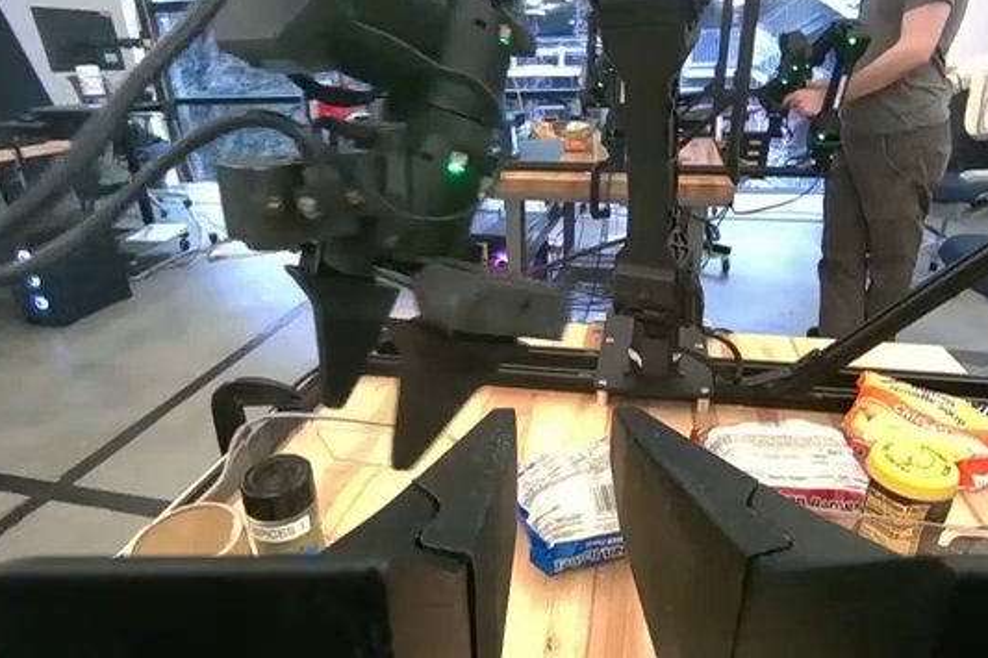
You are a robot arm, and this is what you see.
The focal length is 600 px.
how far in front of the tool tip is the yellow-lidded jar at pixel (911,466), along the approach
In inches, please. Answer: 9
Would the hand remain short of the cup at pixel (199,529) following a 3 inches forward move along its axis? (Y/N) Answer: Y
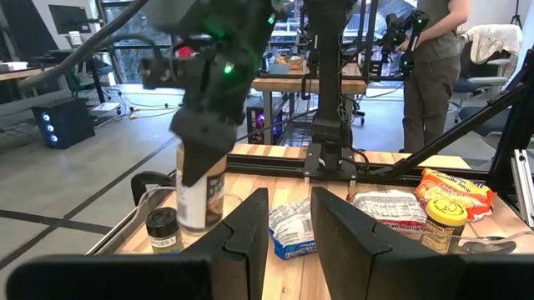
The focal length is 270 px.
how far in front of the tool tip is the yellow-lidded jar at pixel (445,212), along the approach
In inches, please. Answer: 9
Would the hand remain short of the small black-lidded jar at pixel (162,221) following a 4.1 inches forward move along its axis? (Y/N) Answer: Y
